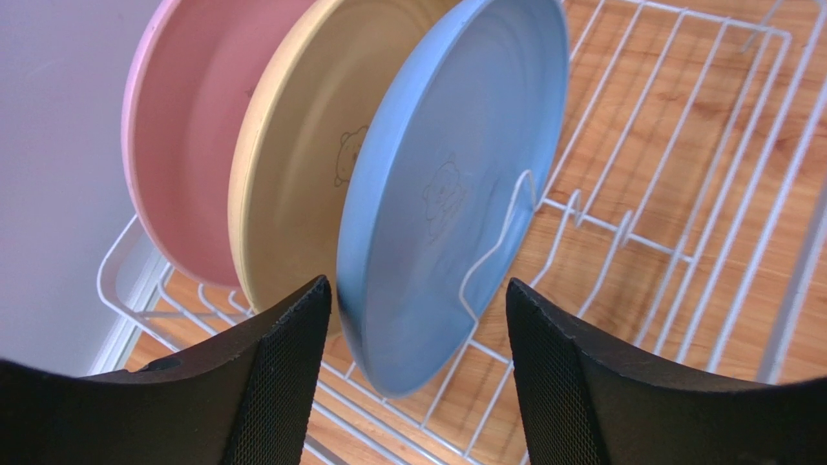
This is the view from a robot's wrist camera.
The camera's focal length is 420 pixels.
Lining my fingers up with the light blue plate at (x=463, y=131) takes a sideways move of 2.1 centimetres to the right.
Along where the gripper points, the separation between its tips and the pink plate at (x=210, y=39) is 11.9 centimetres.
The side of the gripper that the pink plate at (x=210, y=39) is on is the left.
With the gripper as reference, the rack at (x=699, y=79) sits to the right.
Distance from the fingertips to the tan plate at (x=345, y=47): 11.8 centimetres.
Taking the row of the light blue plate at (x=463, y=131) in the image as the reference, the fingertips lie below it.
